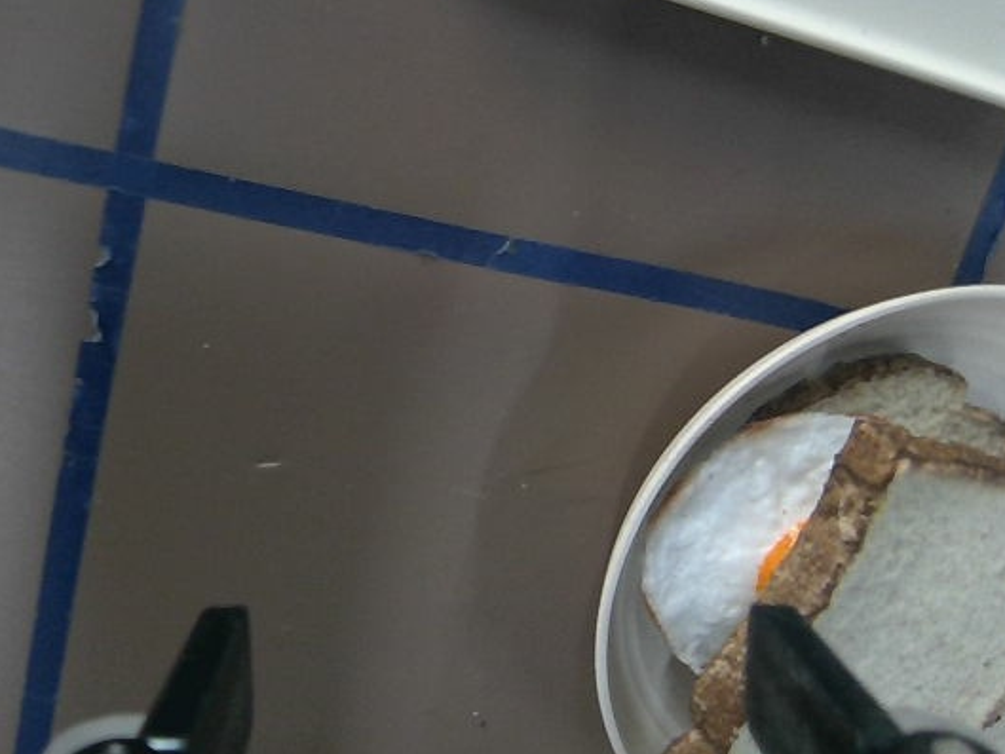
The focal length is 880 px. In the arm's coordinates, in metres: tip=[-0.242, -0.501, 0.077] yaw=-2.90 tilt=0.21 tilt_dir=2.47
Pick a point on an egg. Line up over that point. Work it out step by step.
Egg: pixel (728, 525)
Spot straight below the gripper: (427, 445)
Gap right in the picture ≈ 0.076 m
Gap up in the picture ≈ -0.015 m
Picture right, in the arm's axes = (cos(yaw), sin(yaw)) = (cos(-2.90), sin(-2.90)) = (-0.971, -0.239)
Picture up, in the arm's axes = (-sin(yaw), cos(yaw)) = (0.239, -0.971)
Move = gap right * picture right + gap up * picture up = 0.076 * (-0.971, -0.239) + (-0.015) * (0.239, -0.971) = (-0.077, -0.004) m
Goal = tip + move = (-0.242, -0.501) + (-0.077, -0.004) = (-0.319, -0.505) m
Length of the move = sqrt((-0.077)^2 + (-0.004)^2) = 0.077 m
Already lined up (within 0.02 m)? 0.077 >= 0.02, so no
